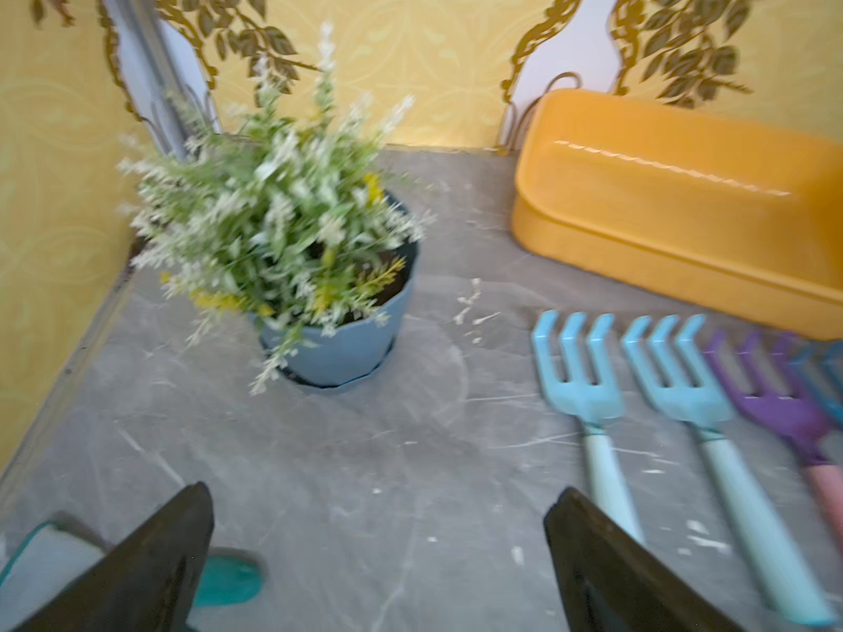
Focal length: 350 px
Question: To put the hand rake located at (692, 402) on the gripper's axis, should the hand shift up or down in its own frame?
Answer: down

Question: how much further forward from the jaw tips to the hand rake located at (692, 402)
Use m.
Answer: 0.171

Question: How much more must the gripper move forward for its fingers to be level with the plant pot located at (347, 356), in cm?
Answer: 14.0

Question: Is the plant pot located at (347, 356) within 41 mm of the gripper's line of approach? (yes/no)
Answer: no

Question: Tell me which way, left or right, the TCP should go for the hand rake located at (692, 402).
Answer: right

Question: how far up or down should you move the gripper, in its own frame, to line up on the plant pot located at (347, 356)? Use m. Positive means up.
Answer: -0.051

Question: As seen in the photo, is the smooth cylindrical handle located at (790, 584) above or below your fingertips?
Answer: below

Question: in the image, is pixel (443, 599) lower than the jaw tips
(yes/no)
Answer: yes

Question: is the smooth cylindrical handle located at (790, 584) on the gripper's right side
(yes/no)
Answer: yes

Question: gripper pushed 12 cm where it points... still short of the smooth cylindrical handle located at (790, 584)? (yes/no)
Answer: no

